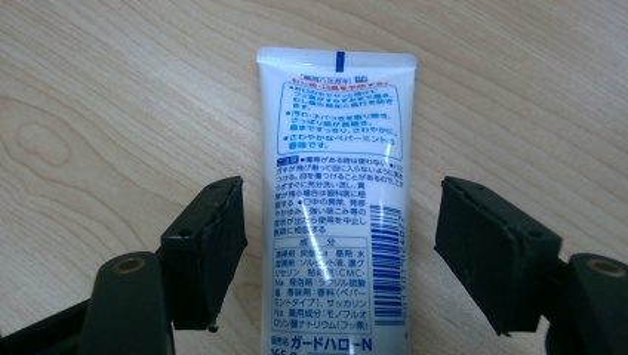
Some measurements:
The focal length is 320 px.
deeper of the point at <308, 160> and the point at <525, 111>	the point at <525, 111>
the point at <602, 43> depth estimate	13.7 cm
the point at <350, 292> depth value	8.3 cm
measured depth of the point at <172, 170>	12.3 cm
